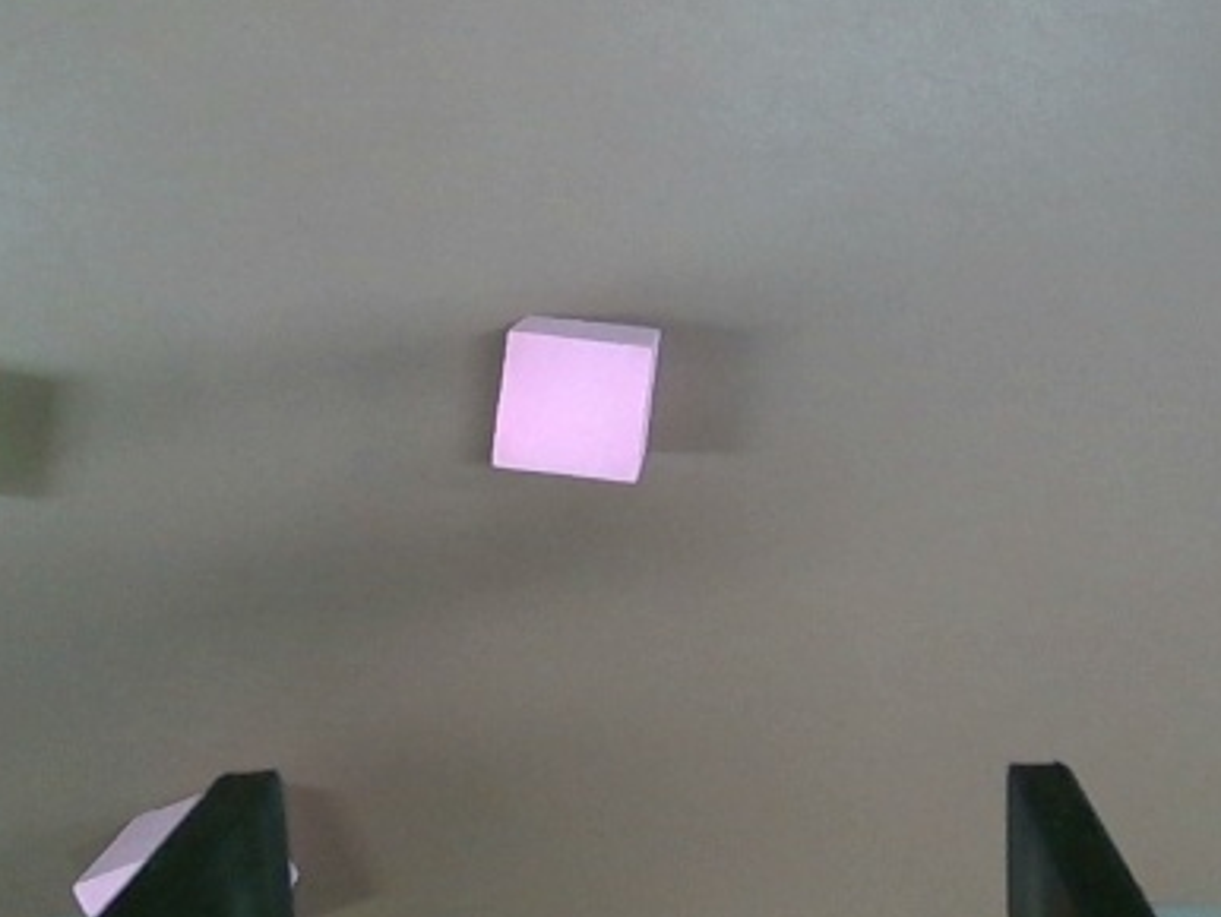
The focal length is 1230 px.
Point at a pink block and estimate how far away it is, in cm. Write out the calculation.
Location: (580, 377)
Endpoints: (500, 389), (651, 407)
Apparent size = √((651 − 500)² + (407 − 389)²) = 152 px
Actual size ≈ 6.4 cm
Depth = focal length × actual size ÷ apparent size = 1230 × 6.4 ÷ 152 = 51.8 cm
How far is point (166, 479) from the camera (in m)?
0.583
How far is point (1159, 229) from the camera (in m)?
0.563
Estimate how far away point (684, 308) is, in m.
0.570
